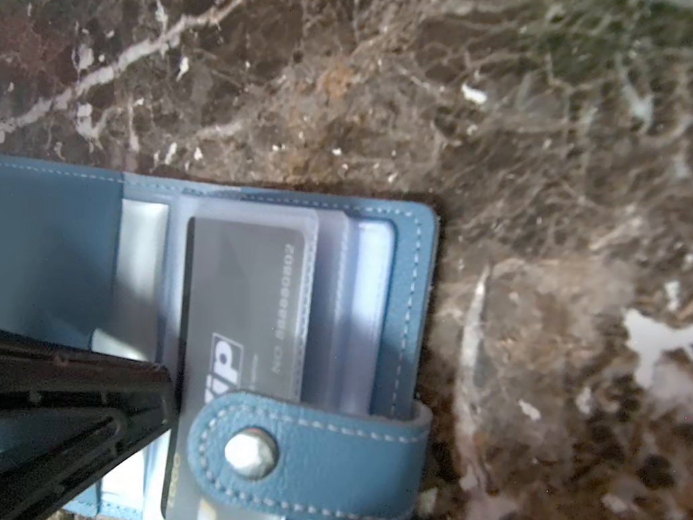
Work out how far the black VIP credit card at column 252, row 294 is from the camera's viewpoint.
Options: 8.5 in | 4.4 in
4.4 in
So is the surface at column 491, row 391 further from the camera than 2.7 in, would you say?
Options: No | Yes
Yes
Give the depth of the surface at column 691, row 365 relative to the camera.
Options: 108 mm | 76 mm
76 mm
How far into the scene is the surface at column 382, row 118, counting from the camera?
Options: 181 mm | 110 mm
110 mm
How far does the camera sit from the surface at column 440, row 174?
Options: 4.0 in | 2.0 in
4.0 in
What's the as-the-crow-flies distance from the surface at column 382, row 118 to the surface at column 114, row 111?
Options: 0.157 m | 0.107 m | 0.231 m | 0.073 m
0.107 m
